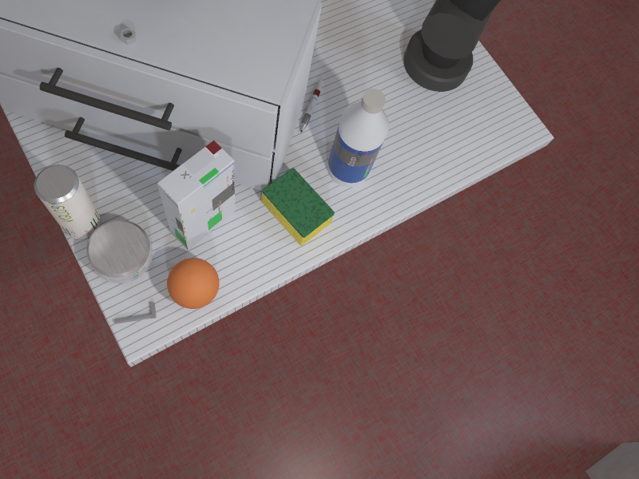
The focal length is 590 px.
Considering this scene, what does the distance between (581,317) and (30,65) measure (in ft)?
5.442

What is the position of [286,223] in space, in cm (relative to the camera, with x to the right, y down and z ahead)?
(-4.9, -2.3, 87.2)

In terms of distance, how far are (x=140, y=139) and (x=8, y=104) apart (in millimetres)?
208

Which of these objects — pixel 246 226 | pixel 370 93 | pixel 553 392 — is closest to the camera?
pixel 370 93

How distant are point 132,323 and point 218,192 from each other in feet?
0.719

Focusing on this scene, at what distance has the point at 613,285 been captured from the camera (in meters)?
1.877

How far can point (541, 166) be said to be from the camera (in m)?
2.002

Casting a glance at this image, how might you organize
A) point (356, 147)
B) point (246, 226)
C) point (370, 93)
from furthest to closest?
1. point (246, 226)
2. point (356, 147)
3. point (370, 93)

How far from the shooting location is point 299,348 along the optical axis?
1.676m

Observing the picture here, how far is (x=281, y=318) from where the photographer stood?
1.699 m

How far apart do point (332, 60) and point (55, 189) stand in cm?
51.4

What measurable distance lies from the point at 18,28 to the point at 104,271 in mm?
317

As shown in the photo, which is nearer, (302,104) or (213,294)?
(213,294)

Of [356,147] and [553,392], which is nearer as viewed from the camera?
[356,147]

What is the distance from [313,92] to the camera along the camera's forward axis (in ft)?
3.231

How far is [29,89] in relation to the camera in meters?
0.809

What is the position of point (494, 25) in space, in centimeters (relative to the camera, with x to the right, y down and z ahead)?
(65.4, -80.0, 219.8)

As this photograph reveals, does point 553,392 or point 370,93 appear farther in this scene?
point 553,392

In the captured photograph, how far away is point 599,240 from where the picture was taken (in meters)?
1.929

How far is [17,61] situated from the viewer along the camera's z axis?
753 millimetres

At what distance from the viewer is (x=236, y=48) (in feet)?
2.346

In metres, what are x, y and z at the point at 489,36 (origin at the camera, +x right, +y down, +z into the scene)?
(0.627, -0.751, 2.175)

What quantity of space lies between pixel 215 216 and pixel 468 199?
49.45 inches
